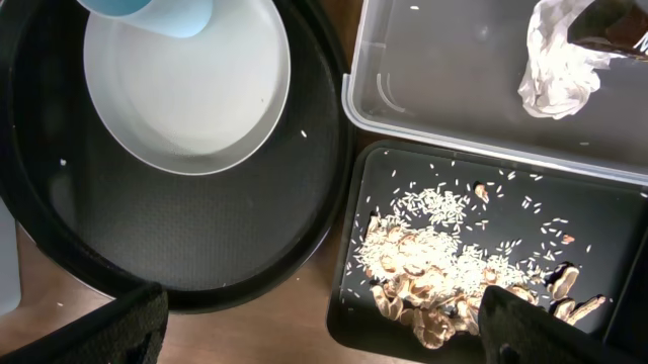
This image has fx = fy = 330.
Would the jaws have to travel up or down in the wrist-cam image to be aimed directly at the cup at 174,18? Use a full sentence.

In the camera picture, the vertical way to aim at the cup at 174,18 is up.

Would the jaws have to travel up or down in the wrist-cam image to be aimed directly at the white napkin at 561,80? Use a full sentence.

In the camera picture, the vertical way to aim at the white napkin at 561,80 is up.

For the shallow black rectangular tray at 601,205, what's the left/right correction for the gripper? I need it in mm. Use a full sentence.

The lateral move that lines the hand up with the shallow black rectangular tray at 601,205 is 243 millimetres to the right.

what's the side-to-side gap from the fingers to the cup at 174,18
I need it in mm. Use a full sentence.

The arm's lateral step to align the jaws with the cup at 174,18 is 111 millimetres to the left.

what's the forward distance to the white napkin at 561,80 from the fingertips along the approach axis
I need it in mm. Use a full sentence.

Counting only the direction the gripper points, the white napkin at 561,80 is ahead of the jaw tips by 166 millimetres.

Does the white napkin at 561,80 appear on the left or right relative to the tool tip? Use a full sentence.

Aligning the TCP with the white napkin at 561,80 requires a shift to the right.

